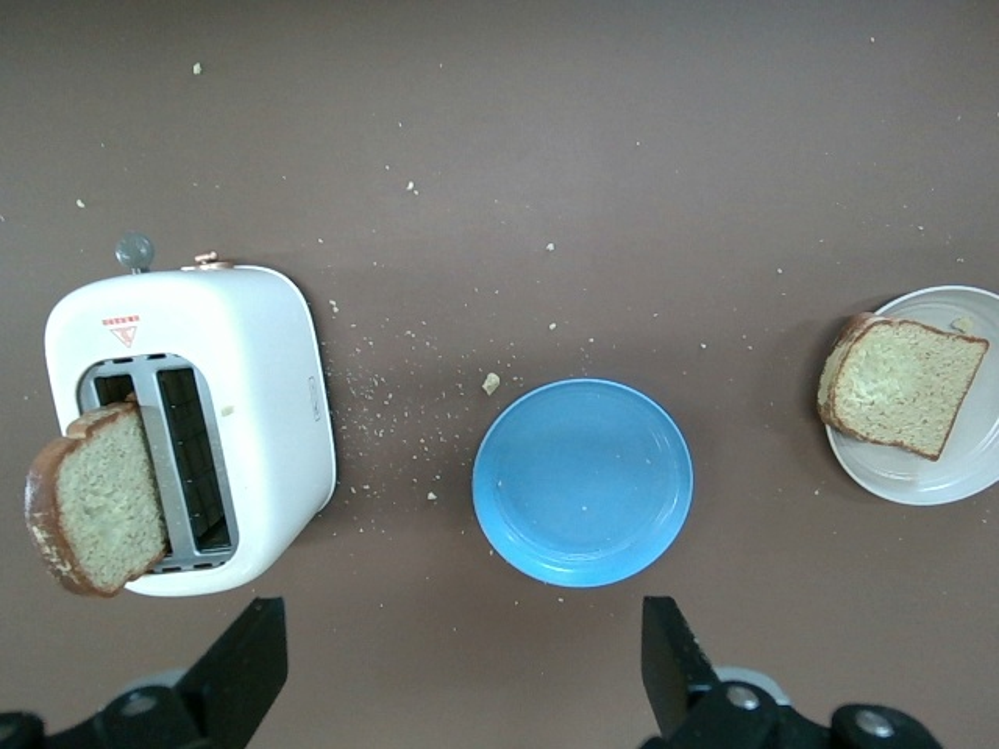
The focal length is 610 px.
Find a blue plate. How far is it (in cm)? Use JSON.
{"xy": [584, 472], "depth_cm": 55.9}
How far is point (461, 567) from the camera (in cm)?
58.5
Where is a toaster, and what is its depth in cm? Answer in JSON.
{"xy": [206, 342], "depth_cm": 38.1}
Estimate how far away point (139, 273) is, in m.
0.41
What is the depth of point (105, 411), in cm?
38.2
